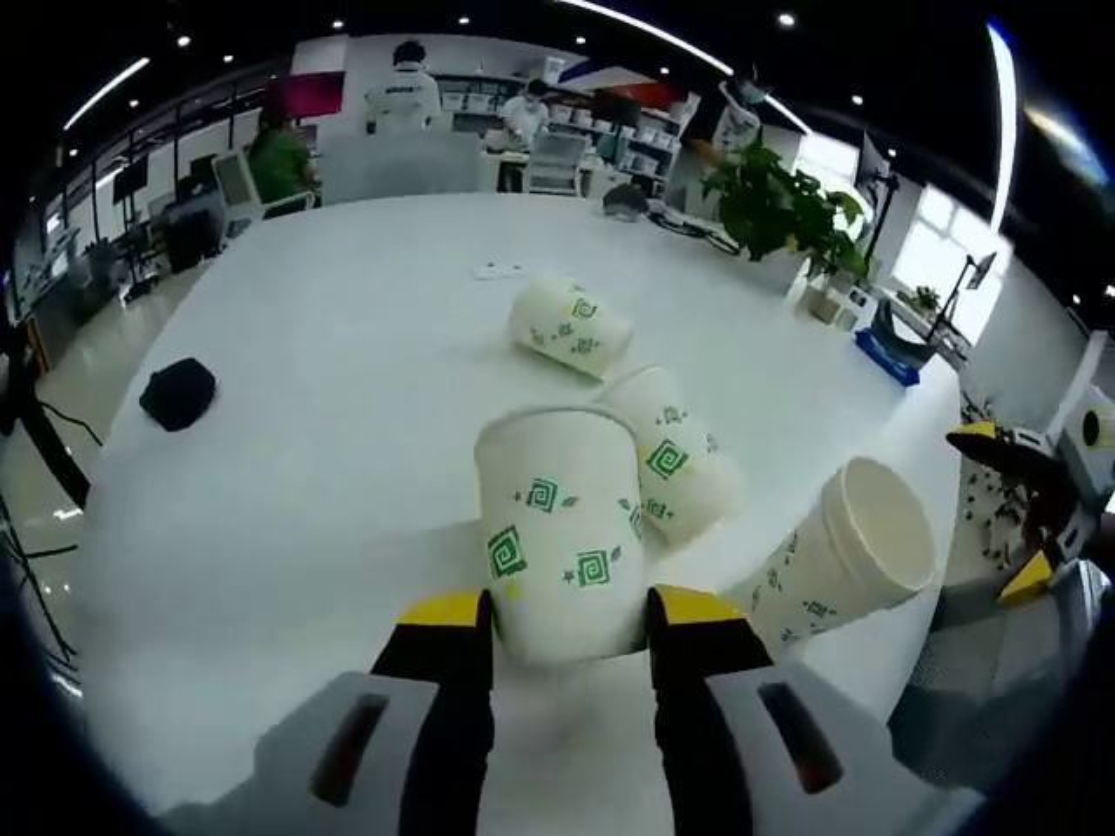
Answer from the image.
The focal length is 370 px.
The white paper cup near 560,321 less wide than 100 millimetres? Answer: yes
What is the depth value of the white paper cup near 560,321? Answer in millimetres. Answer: 267 millimetres
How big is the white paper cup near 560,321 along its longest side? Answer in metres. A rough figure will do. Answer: 0.09 metres
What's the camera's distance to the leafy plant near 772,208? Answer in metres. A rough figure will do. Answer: 0.53 metres
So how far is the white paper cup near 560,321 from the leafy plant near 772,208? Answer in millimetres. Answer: 574 millimetres
